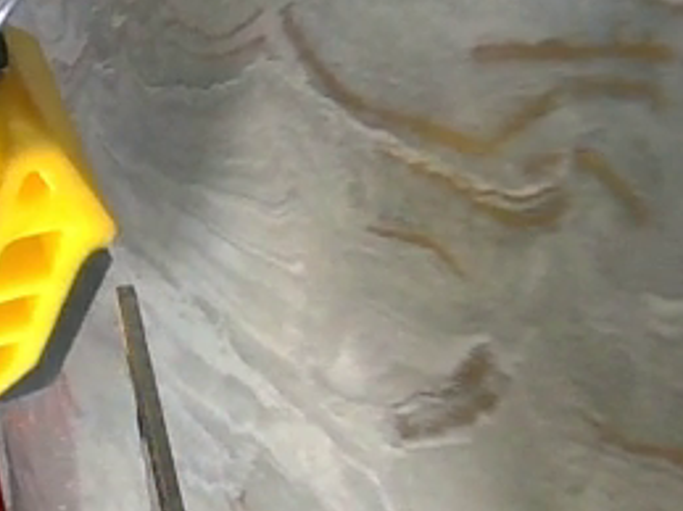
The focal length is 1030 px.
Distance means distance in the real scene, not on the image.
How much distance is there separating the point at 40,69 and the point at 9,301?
0.107ft

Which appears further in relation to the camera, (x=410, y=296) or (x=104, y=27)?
(x=104, y=27)

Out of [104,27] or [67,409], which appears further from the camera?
[67,409]

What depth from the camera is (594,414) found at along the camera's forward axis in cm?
8.6

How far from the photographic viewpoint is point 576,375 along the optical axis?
0.286ft

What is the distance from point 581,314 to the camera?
0.085m

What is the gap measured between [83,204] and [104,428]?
164 millimetres

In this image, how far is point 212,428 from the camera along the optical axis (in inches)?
7.19

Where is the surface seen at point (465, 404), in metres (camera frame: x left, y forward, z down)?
(-0.012, 0.104, 0.014)

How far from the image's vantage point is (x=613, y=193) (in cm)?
7.9

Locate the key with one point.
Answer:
(156, 459)

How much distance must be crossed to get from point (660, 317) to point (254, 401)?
9.3 cm

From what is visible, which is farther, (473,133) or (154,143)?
(154,143)

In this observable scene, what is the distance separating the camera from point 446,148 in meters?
0.098

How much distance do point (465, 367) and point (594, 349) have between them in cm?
2.0

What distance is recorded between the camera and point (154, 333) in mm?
208

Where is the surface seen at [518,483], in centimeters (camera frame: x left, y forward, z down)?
(-1.6, 9.8, 2.1)

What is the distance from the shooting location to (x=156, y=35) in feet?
0.563
